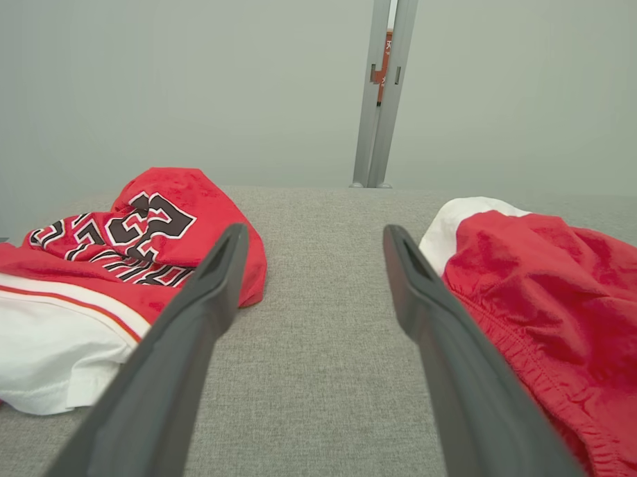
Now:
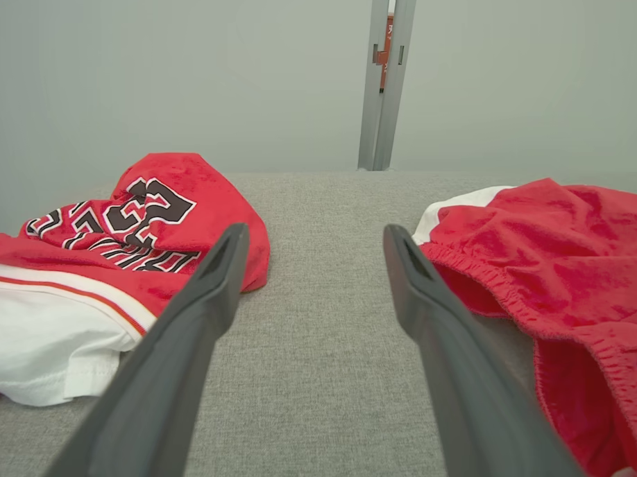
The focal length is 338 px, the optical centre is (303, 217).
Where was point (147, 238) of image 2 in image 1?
[148, 251]
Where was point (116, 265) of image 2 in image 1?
[118, 278]
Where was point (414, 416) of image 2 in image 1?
[400, 432]
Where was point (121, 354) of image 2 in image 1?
[121, 365]
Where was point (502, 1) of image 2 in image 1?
[496, 26]
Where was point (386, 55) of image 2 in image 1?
[383, 72]
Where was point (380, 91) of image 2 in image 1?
[377, 104]
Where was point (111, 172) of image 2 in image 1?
[109, 178]
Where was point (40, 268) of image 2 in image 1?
[44, 279]
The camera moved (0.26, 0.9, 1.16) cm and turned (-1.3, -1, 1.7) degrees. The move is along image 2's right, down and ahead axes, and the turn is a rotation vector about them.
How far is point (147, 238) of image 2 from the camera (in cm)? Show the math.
In image 1: (148, 251)
Lens distortion: small
Without the rotation = (148, 251) rotated by (1.3, 1, -1.7) degrees = (156, 247)
Shift in x = 156 - 147 = 9 px, too small to triangulate
Depth by eye ≈ 26.2 cm
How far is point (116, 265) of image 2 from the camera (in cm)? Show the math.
In image 1: (118, 278)
Lens distortion: small
Without the rotation = (118, 278) rotated by (1.3, 1, -1.7) degrees = (128, 275)
Shift in x = 128 - 116 = 12 px
Pixels from centre = 128 - 303 = -175 px
Depth = (focal length * move right - pixels from centre * move ahead) / shift = (338 * 0.26 - (-175) * 1.16) / 12 = (87.88 - (-203)) / 12 = 290.88 / 12 = 24.2 cm
